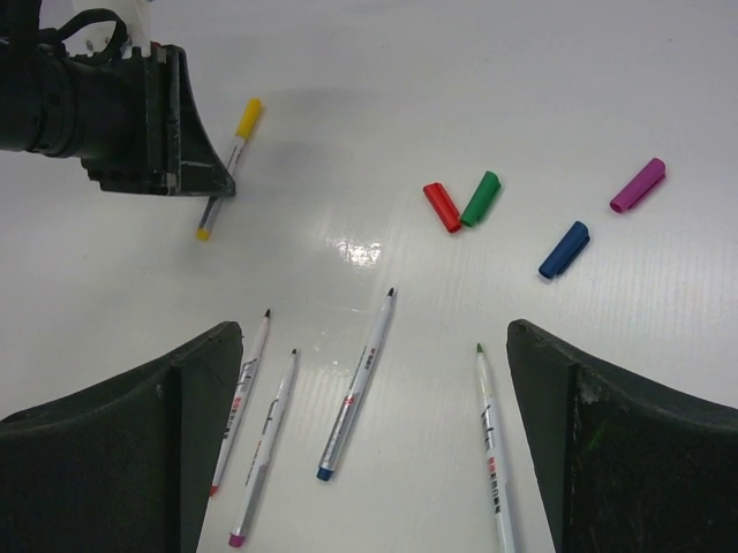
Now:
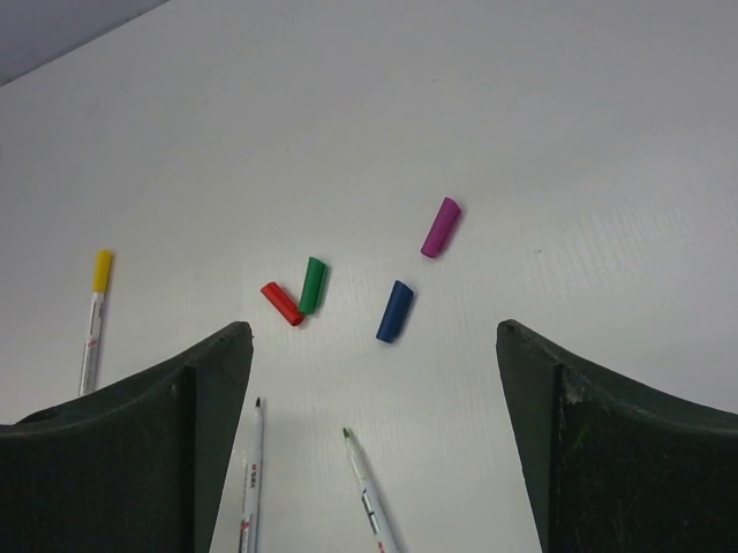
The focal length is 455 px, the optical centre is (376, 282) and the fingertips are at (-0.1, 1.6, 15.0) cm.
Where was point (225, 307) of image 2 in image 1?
[381, 195]
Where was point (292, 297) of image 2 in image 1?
[456, 204]
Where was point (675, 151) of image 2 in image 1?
out of view
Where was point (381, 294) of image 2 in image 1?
[555, 229]
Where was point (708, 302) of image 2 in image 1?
out of view
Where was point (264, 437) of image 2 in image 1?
[388, 327]
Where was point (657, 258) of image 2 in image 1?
out of view
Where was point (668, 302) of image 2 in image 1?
out of view
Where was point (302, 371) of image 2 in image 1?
[448, 277]
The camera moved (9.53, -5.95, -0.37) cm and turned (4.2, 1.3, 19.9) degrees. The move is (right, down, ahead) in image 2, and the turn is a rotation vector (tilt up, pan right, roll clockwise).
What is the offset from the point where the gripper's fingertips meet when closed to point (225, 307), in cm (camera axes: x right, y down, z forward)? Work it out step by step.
In image 1: (381, 195)
Lens distortion: small
With the camera's turn undone = (381, 195) rotated by (-4.2, -1.3, -19.9) degrees = (347, 234)
Parallax in x = 347 − 225 = 122 px
Pixels from centre = 347 − 376 = -29 px
Depth = (focal length × move right − pixels from centre × move ahead) / parallax = (455 × 9.53 − (-29) × (-0.37)) / 122 = (4336.15 − 10.73) / 122 = 4325.42 / 122 = 35.5 cm
Right of the camera = (x − centre x) × depth / focal length = (225 − 376) × 35.5 / 455 = -11.8 cm
Down from the camera = (y − centre y) × depth / focal length = (307 − 282) × 35.5 / 455 = 2.0 cm
Offset = (right, down, depth) − fingertips = (-11.8, 2.0, 35.5) − (-0.1, 1.6, 15.0) = (-11.7, 0.4, 20.5) cm
Between the fingers? no
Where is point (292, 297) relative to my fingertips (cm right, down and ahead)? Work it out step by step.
In image 1: (456, 204)
Lens distortion: small
With the camera's turn undone = (456, 204) rotated by (-4.2, -1.3, -19.9) degrees = (420, 217)
Parallax in x = 420 − 292 = 128 px
Pixels from centre = 420 − 376 = 44 px
Depth = (focal length × move right − pixels from centre × move ahead) / parallax = (455 × 9.53 − 44 × (-0.37)) / 128 = (4336.15 − (-16.28)) / 128 = 4352.43 / 128 = 34.0 cm
Right of the camera = (x − centre x) × depth / focal length = (292 − 376) × 34.0 / 455 = -6.3 cm
Down from the camera = (y − centre y) × depth / focal length = (297 − 282) × 34.0 / 455 = 1.1 cm
Offset = (right, down, depth) − fingertips = (-6.3, 1.1, 34.0) − (-0.1, 1.6, 15.0) = (-6.2, -0.5, 19.0) cm
Between the fingers? no
